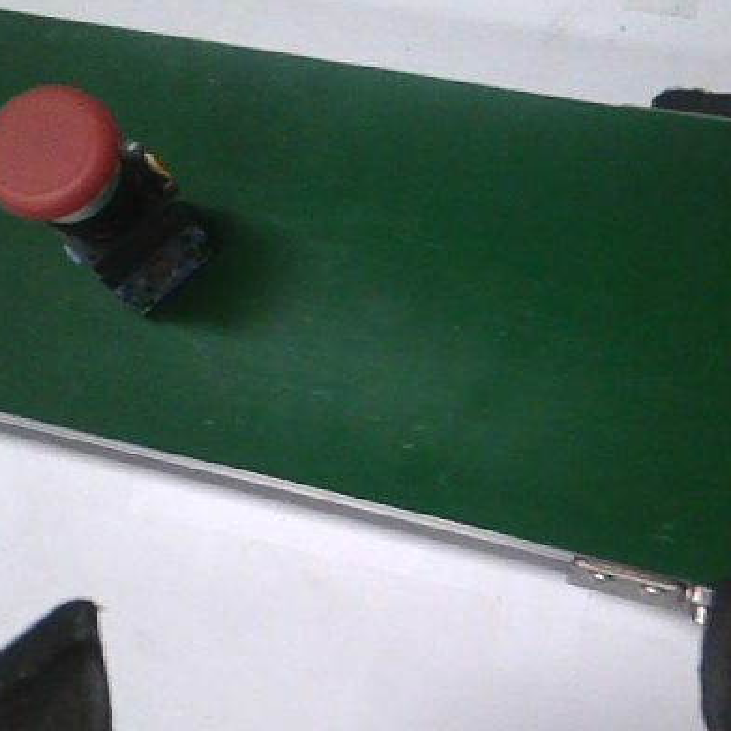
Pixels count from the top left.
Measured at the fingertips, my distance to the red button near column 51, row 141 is 18.8 cm.
